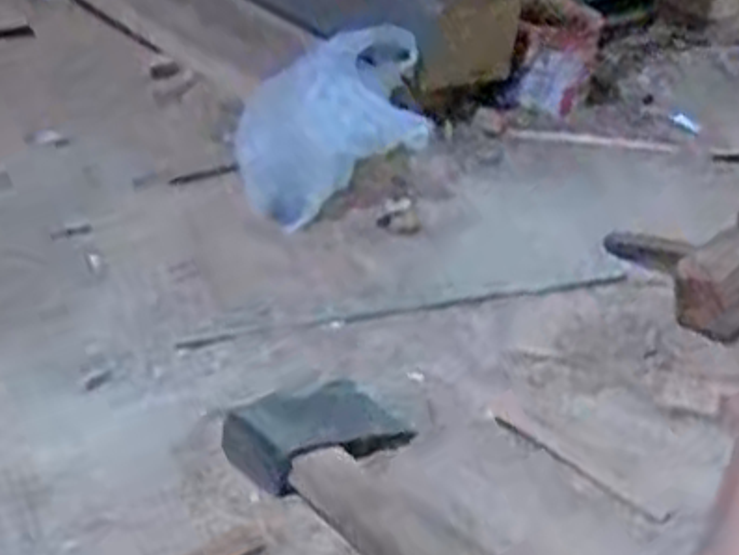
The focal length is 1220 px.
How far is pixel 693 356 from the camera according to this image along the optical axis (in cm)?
84.8

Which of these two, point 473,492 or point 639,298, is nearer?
point 473,492

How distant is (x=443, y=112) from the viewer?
1071mm

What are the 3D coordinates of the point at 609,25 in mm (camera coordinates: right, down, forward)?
(242, -254, 1229)

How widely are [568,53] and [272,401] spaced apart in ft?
1.878

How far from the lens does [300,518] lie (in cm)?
68.9

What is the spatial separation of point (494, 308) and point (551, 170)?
0.260 meters

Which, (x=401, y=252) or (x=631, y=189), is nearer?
(x=401, y=252)

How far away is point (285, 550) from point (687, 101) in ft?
2.527

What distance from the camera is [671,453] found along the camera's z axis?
0.769 meters

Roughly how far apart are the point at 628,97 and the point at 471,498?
62.0cm

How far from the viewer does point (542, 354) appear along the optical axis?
0.844 metres

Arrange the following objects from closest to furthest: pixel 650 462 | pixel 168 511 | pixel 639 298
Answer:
pixel 168 511
pixel 650 462
pixel 639 298

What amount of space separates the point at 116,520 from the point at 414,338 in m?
0.250

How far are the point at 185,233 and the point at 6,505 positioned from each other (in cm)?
39.9

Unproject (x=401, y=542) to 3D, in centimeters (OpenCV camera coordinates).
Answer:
(1.8, 14.7, 67.9)

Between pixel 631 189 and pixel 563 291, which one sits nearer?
pixel 563 291

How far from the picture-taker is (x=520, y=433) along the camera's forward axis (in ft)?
2.500

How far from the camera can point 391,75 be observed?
3.396ft

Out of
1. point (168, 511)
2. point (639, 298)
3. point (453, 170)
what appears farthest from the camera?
point (453, 170)

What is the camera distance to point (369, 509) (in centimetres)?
69.6

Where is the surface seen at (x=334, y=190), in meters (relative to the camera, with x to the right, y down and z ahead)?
(-0.028, -0.068, 0.965)

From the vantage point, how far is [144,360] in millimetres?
818
